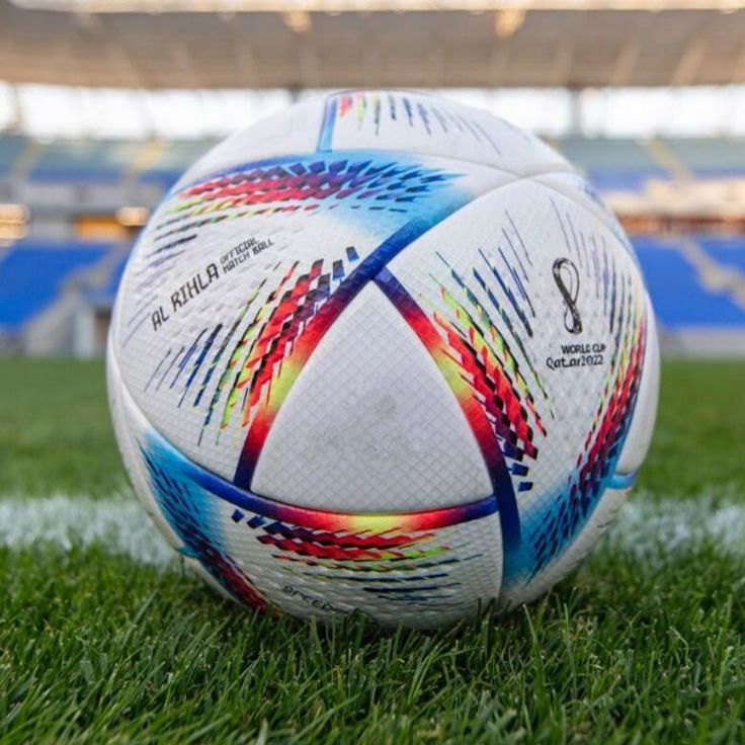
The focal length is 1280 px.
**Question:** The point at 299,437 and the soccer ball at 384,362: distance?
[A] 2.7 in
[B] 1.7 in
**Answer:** B

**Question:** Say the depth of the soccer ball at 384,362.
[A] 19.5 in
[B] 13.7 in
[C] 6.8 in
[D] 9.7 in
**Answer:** A

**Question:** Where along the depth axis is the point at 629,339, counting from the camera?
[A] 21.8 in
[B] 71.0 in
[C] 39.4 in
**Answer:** A

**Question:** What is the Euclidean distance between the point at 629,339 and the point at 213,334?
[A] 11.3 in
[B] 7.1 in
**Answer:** B

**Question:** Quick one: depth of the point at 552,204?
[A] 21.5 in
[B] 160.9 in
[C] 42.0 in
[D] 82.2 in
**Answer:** A

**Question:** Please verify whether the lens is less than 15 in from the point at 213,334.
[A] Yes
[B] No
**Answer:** B

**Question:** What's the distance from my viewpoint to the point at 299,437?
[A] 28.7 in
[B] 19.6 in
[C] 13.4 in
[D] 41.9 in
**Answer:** B

